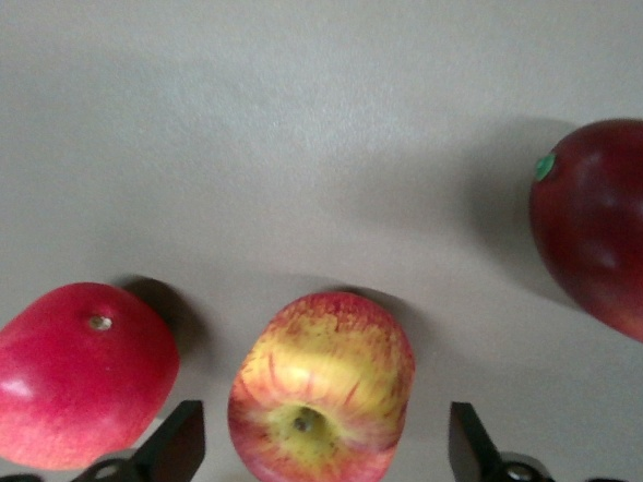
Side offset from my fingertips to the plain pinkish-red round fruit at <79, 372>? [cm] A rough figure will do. 9 centimeters left
